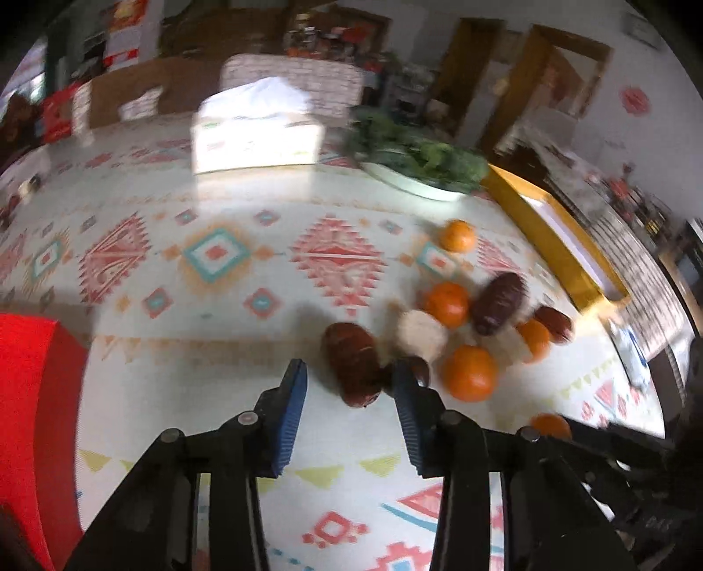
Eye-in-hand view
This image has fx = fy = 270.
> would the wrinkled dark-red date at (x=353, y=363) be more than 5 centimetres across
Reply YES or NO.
NO
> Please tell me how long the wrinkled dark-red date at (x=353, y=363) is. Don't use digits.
four centimetres
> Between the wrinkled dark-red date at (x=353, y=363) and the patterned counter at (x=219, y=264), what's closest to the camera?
the wrinkled dark-red date
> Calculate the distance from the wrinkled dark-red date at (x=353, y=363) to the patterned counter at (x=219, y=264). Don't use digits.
twelve centimetres
